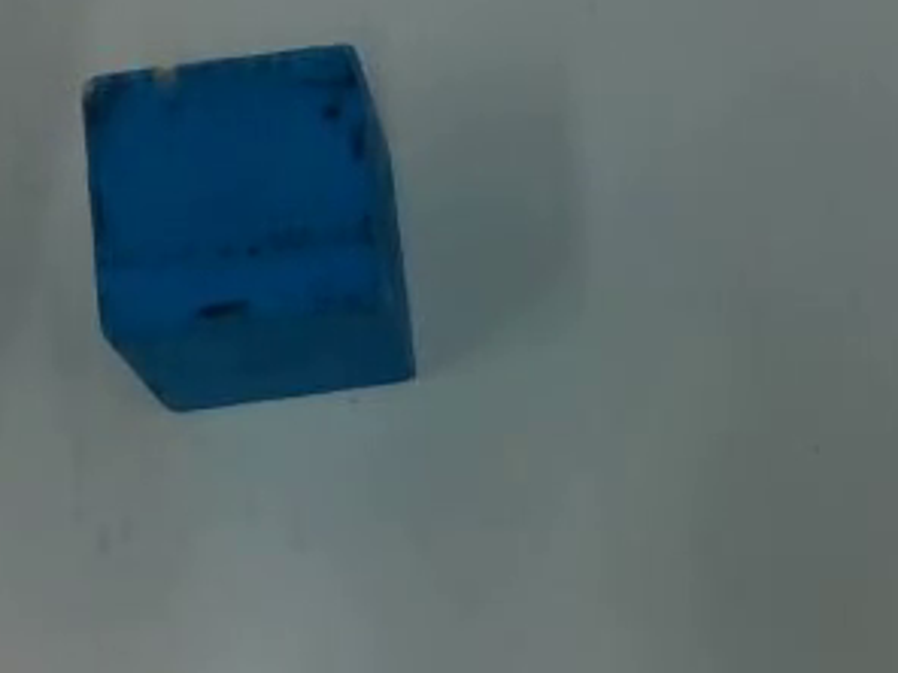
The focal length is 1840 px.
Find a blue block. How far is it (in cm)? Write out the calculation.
Pixel: (241, 174)
Endpoints: (223, 63), (265, 399)
Span in pixels = √((265 − 223)² + (399 − 63)²) = 339 px
True span ≈ 6.5 cm
Depth = focal length × true span / span in pixels = 1840 × 6.5 / 339 = 35.3 cm
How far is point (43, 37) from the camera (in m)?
0.388
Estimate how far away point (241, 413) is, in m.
0.365
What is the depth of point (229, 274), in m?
0.317
